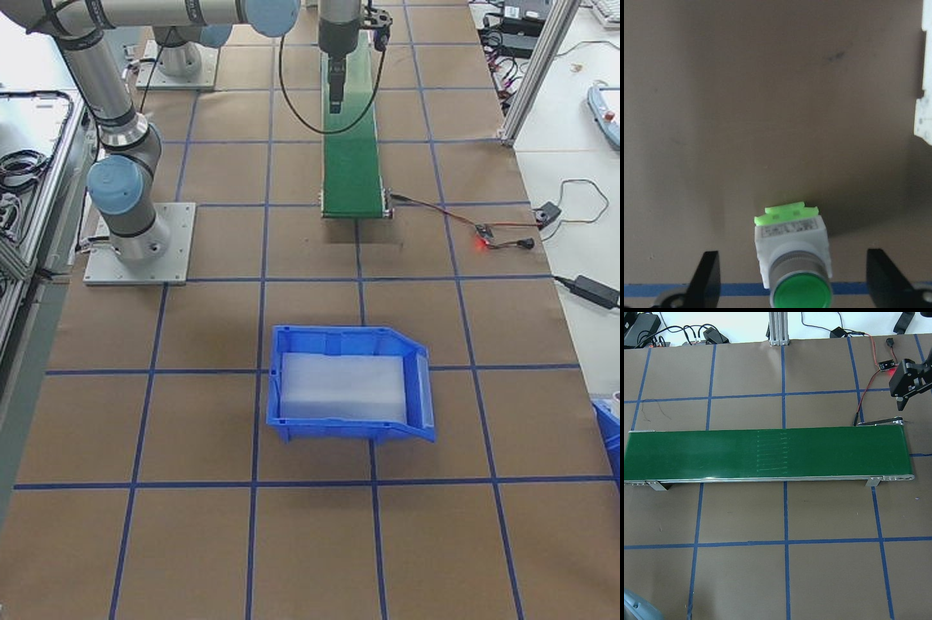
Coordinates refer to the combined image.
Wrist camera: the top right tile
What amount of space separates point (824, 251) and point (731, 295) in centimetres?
5.8

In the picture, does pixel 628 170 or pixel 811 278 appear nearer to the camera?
pixel 811 278

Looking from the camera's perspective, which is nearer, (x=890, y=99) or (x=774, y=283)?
(x=774, y=283)

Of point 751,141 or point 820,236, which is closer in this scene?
point 820,236

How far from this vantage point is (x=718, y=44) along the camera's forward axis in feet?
0.512

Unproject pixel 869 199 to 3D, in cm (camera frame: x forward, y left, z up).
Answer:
(18.5, -5.6, -2.8)

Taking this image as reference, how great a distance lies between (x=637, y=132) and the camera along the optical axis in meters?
0.166

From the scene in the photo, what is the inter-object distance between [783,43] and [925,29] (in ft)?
0.249

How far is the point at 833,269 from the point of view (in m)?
0.197

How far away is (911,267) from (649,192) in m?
0.175

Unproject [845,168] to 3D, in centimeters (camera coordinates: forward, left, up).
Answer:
(17.9, -4.0, -0.8)

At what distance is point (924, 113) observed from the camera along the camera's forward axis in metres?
0.164

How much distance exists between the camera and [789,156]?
175 mm

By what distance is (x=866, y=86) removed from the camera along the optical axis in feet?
0.547

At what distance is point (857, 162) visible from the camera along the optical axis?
0.178 meters

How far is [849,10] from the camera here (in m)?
0.155

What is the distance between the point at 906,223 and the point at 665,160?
0.154 metres
